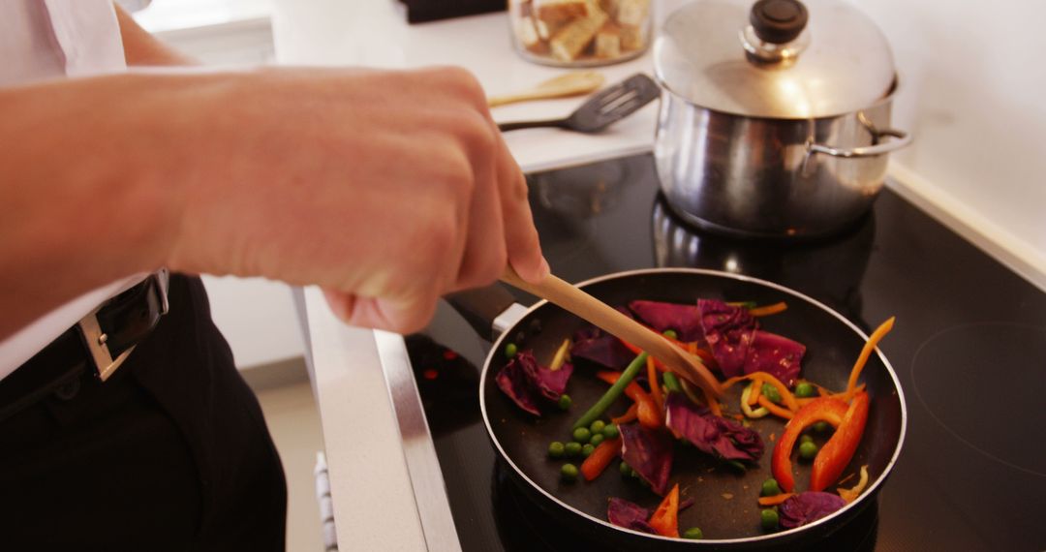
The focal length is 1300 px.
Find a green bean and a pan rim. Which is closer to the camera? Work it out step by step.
Green bean: pixel (612, 392), depth ≈ 80.4 cm
Pan rim: pixel (705, 540), depth ≈ 66.5 cm
Comparison: 66.5 < 80.4
Closer to the camera: pan rim
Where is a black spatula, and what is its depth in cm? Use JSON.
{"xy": [600, 107], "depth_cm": 115.1}
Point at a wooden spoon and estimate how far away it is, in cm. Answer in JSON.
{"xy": [618, 326], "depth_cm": 75.1}
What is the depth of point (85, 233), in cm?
50.6
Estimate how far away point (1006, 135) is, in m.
0.948
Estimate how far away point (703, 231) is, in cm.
98.8
